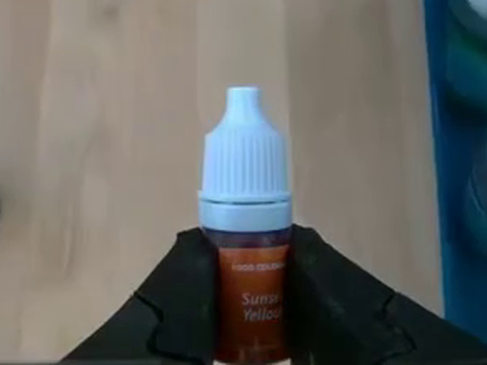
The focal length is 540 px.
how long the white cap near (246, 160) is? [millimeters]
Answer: 26
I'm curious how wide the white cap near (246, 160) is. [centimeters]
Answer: 1.5
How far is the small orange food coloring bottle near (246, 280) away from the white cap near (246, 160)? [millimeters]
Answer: 20
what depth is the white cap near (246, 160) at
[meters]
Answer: 0.094
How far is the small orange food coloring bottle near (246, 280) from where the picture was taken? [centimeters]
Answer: 9.2
